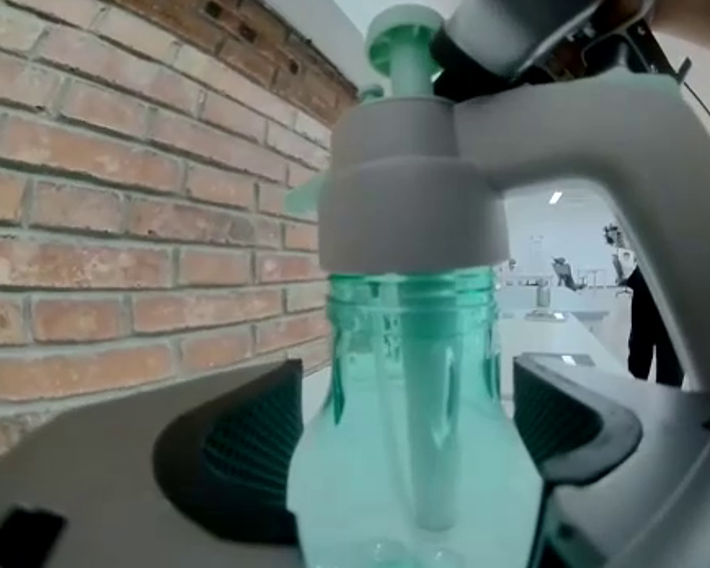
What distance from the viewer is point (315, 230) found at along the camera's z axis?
512 mm

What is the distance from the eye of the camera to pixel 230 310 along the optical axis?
0.377 m

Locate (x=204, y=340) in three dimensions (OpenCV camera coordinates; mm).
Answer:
(-215, 83, 345)

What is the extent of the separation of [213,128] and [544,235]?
15.635 ft

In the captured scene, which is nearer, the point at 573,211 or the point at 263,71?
the point at 263,71

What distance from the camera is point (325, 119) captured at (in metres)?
0.497

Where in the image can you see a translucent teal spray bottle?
[407,479]

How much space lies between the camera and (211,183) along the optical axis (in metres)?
0.333

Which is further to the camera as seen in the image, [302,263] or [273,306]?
[302,263]

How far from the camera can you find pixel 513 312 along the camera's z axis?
88.8 cm

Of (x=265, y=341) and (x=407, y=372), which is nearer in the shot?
(x=407, y=372)

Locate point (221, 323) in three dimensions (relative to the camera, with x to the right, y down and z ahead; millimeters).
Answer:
(-199, 62, 366)

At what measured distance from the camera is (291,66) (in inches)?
15.58

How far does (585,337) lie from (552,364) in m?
0.682

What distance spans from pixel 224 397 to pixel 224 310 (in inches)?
12.75

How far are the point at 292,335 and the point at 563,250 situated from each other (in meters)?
4.801

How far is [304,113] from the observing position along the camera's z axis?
1.469ft

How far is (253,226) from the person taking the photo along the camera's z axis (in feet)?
1.309
